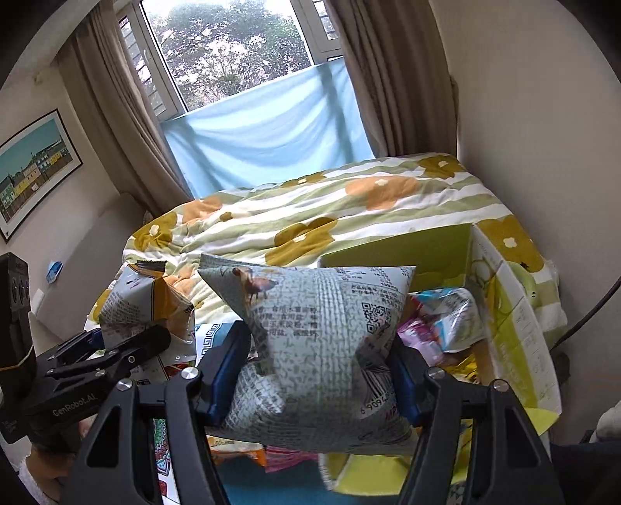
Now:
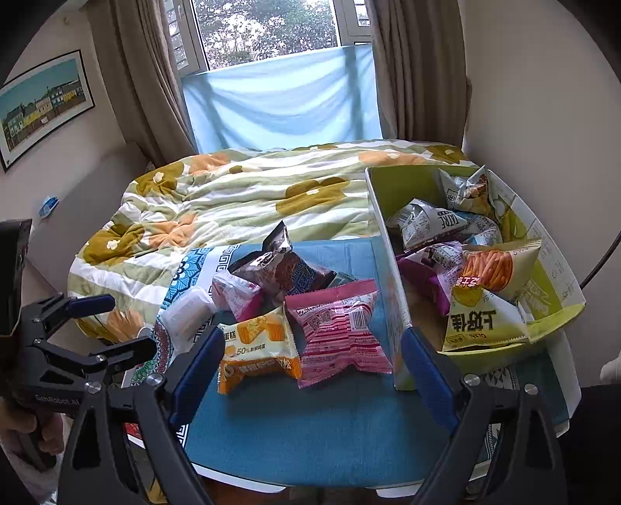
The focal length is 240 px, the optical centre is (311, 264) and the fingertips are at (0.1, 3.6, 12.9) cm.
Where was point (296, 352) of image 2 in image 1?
[261, 446]
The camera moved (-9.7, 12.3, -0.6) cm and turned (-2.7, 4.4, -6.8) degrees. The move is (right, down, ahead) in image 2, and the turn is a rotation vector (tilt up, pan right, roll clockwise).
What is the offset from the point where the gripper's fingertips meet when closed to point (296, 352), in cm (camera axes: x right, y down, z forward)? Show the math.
In image 1: (261, 446)
Lens distortion: too large to triangulate
Depth: about 26.2 cm
Right of the camera: about -1.8 cm
Down from the camera: about 10.1 cm
Offset = (right, down, depth) - fingertips = (-1.8, 10.1, 26.2) - (0.1, 3.6, 12.9) = (-1.9, 6.5, 13.3) cm
Between the fingers? no
